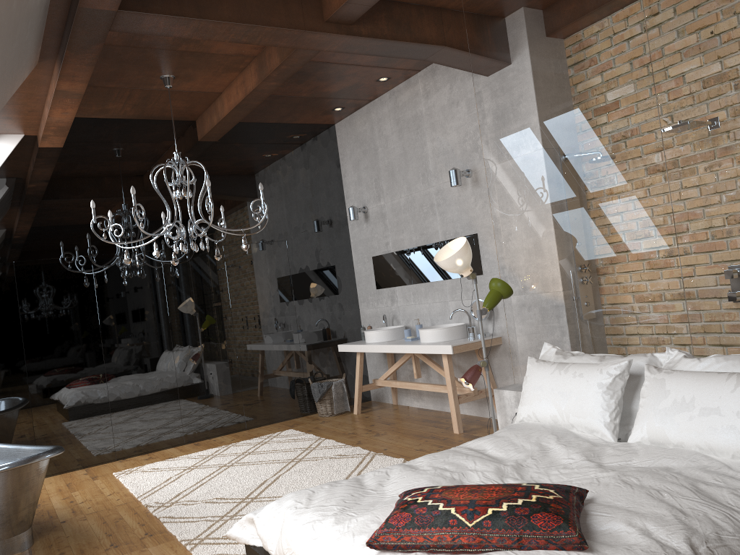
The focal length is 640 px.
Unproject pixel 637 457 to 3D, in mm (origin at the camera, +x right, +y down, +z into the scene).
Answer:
(1201, 808, 2882)

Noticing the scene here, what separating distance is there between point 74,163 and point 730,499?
19.8 feet

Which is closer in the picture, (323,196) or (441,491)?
(441,491)

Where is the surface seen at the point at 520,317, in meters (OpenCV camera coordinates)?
(1.07, 0.28, 4.54)

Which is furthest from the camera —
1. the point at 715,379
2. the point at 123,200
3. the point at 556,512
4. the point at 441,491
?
the point at 123,200

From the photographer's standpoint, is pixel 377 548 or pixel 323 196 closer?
pixel 377 548

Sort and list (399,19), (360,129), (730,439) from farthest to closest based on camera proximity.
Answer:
(360,129)
(399,19)
(730,439)

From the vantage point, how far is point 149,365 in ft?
21.0

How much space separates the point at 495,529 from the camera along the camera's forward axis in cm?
211

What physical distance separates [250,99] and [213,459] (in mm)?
3214

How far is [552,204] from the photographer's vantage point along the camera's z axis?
4.19 m

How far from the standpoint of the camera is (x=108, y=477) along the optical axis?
5.56 m

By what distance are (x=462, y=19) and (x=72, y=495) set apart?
4.86m

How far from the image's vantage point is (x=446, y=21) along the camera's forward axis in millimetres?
4893

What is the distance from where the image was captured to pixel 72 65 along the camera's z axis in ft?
14.1

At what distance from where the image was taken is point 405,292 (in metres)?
6.84

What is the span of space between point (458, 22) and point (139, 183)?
11.7 feet

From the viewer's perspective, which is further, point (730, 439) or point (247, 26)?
point (247, 26)

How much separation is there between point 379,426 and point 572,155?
10.8ft

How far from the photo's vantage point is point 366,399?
7.65 metres

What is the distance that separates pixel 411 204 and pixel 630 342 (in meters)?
3.23

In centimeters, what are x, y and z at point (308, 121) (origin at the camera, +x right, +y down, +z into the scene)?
(-71, -182, 747)

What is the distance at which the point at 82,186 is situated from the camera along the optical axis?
20.4 ft
